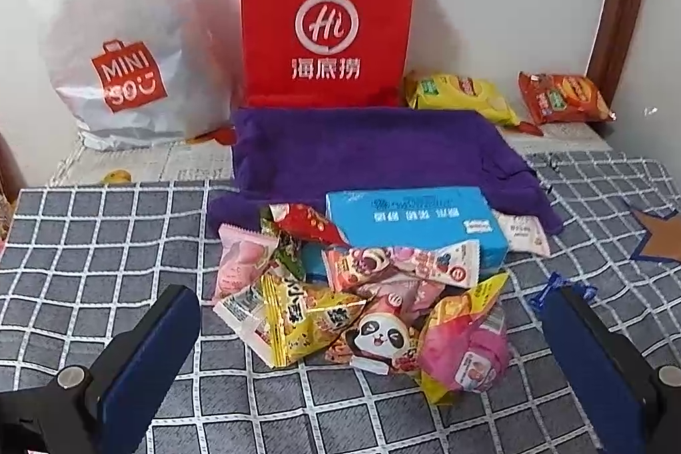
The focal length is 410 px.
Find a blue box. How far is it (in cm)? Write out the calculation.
Pixel: (413, 225)
Edges: (326, 200), (503, 233)
Size in pixels = √((503 − 326)² + (233 − 200)²) = 180 px
Real size ≈ 16.5 cm
Distance = focal length × real size ÷ size in pixels = 410 × 16.5 ÷ 180 = 37.6 cm
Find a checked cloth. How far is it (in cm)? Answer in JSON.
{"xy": [112, 242], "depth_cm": 36.7}
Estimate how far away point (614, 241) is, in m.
0.435
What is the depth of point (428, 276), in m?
0.313
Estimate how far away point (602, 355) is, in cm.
7.3
